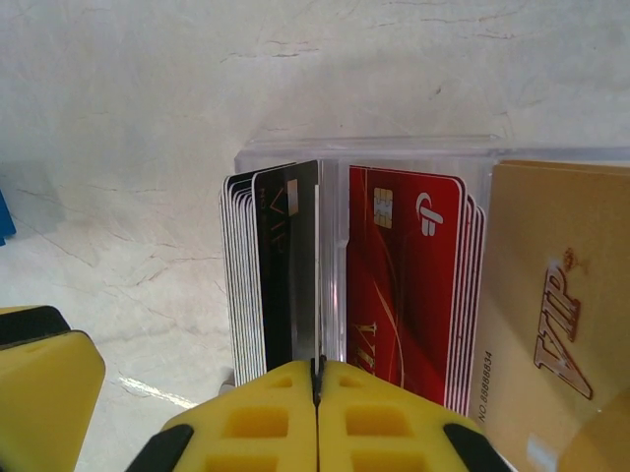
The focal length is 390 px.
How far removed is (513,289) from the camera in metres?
0.104

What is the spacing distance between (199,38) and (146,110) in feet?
0.127

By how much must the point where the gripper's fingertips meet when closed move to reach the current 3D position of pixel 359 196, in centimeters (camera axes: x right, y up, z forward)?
(1.4, 4.8, 3.0)

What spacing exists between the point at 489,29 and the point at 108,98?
155mm

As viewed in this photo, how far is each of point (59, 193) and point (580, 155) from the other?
0.224 m

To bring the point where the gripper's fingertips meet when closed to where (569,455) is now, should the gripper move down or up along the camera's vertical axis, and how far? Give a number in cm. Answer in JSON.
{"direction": "down", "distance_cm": 1.8}

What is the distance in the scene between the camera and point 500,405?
0.373 ft

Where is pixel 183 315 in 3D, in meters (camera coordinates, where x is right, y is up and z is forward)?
(-0.062, -0.038, 0.190)

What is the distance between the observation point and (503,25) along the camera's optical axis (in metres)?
0.124

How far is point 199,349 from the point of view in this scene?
192mm

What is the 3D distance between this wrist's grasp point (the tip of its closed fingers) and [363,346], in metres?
0.041

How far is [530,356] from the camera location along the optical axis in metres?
0.101

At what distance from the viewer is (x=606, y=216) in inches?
3.09

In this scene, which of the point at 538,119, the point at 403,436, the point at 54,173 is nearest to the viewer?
the point at 403,436

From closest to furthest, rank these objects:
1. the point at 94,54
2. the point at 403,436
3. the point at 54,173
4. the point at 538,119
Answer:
the point at 403,436
the point at 538,119
the point at 94,54
the point at 54,173

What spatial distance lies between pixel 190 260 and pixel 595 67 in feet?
0.557

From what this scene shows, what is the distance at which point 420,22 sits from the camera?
0.130 metres

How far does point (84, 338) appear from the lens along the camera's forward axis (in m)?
0.110

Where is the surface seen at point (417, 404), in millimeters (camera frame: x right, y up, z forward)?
(19, -30, 68)

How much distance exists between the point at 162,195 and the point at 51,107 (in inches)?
2.68

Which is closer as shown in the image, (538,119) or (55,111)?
(538,119)

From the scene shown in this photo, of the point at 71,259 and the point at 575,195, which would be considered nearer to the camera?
the point at 575,195

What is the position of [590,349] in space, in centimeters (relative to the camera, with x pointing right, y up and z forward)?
(6.2, -2.5, 8.5)

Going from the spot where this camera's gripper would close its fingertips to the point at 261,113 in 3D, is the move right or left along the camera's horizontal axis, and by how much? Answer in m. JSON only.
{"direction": "left", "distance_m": 0.021}

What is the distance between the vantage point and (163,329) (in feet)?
0.641

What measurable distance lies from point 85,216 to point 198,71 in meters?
0.094
